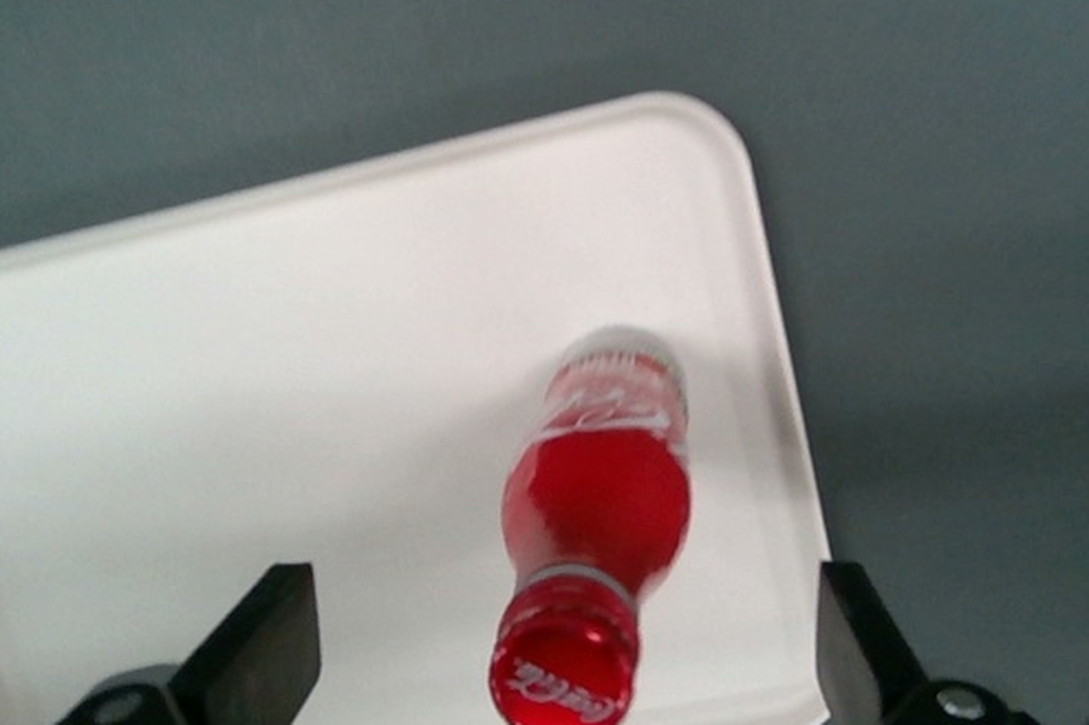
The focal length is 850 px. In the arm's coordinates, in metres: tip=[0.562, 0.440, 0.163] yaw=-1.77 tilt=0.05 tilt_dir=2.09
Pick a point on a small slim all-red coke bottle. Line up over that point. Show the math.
Small slim all-red coke bottle: pixel (585, 585)
Where the gripper would land: (586, 445)
Error right in the picture ≈ 0.003 m
Error up in the picture ≈ -0.012 m
Picture right, in the arm's axes = (cos(yaw), sin(yaw)) = (cos(-1.77), sin(-1.77)) = (-0.198, -0.980)
Picture up, in the arm's axes = (-sin(yaw), cos(yaw)) = (0.980, -0.198)
Move = error right · picture right + error up · picture up = 0.003 · (-0.198, -0.980) + (-0.012) · (0.980, -0.198) = (-0.012, -0.001) m
New position = tip + move = (0.562, 0.440) + (-0.012, -0.001) = (0.550, 0.439) m
Distance to move = √((-0.012)² + (-0.001)²) = 0.012 m
Lined up to begin with (within 0.02 m)? 0.012 < 0.02, so yes
